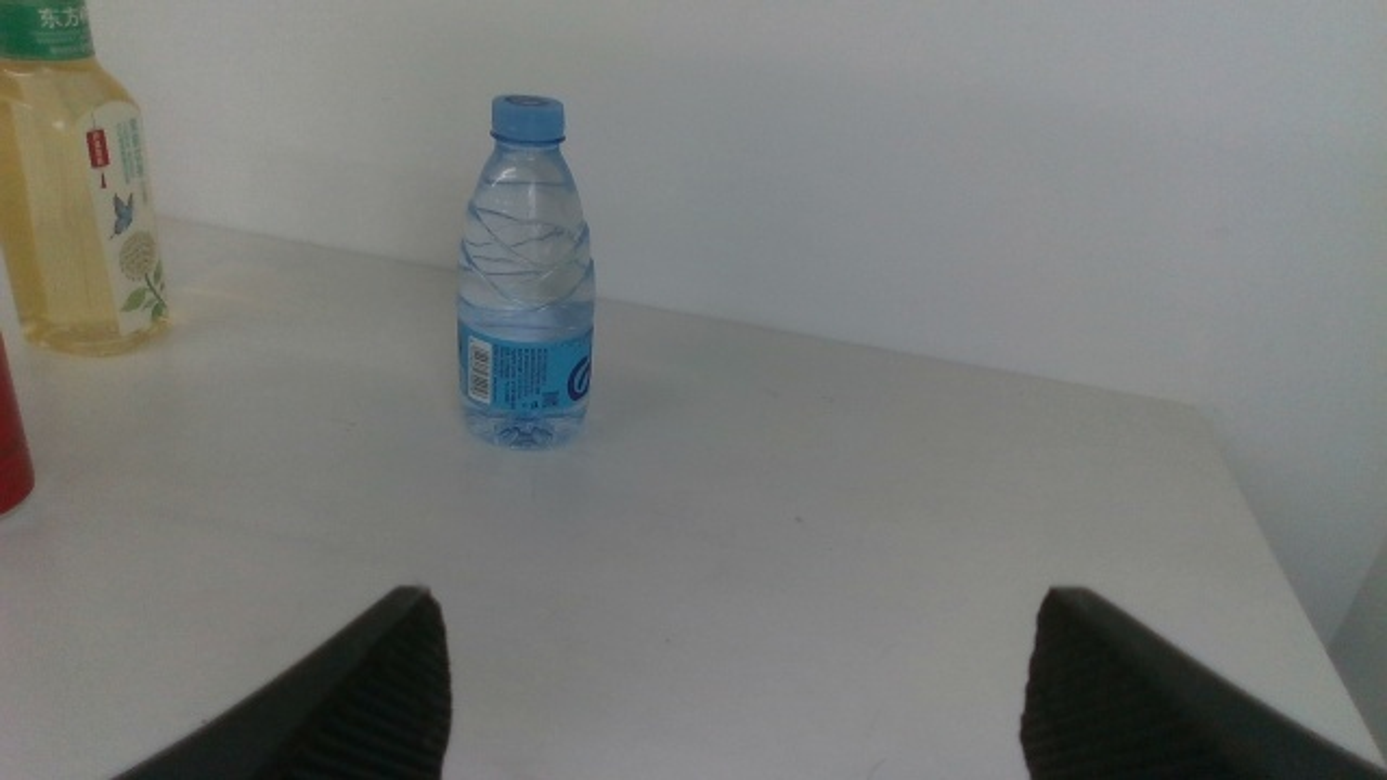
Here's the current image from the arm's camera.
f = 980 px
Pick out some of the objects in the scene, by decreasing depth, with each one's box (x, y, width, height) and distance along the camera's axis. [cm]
1. yellow drink bottle: [0, 0, 169, 355], 49.4 cm
2. clear plastic water bottle: [457, 95, 139, 353], 44.3 cm
3. red cylindrical object: [0, 338, 35, 176], 39.3 cm

